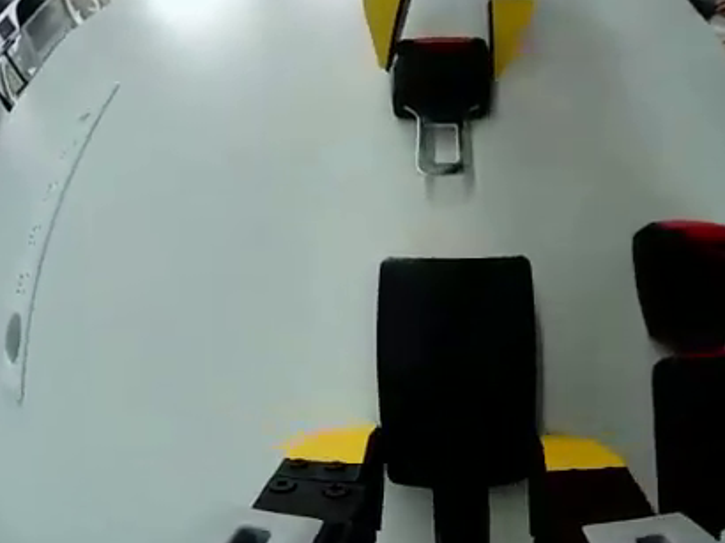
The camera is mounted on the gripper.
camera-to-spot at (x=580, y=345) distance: 4.9 in
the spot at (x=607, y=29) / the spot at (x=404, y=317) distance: 9.9 in
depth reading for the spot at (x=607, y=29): 7.2 in
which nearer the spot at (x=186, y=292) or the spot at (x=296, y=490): The spot at (x=296, y=490)
